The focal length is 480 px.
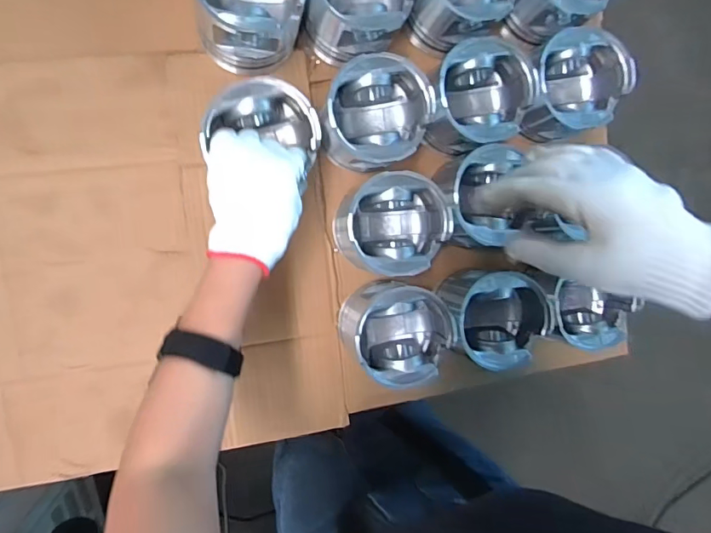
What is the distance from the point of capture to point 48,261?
510mm

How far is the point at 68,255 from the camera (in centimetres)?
51.3

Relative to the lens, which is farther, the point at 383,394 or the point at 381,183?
the point at 383,394

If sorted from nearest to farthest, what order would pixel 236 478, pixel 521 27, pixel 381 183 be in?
pixel 381 183 < pixel 521 27 < pixel 236 478

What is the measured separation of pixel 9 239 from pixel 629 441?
66.01 inches

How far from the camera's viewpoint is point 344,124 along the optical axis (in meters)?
0.545

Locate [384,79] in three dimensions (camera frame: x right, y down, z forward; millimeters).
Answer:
(29, -197, 507)

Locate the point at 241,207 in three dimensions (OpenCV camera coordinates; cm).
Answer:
(-10.5, -5.4, 43.0)

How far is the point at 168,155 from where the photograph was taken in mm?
521

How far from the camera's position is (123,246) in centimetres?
52.2

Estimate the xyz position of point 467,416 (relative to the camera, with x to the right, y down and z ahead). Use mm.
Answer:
(447, 605, 1959)

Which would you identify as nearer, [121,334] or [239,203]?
[239,203]

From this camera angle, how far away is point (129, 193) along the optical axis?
517 mm

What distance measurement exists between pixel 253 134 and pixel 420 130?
185mm

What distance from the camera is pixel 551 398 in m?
1.763

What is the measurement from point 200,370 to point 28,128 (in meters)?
0.357

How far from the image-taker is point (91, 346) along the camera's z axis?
533mm

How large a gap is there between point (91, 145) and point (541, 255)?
1.543 feet

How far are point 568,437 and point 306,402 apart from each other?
1.489 metres

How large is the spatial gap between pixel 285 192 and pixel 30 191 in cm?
29.3

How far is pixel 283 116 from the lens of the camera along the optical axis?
0.498m

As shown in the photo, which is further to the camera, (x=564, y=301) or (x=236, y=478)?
(x=236, y=478)

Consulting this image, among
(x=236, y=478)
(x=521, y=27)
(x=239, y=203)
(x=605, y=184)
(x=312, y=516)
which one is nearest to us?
(x=605, y=184)
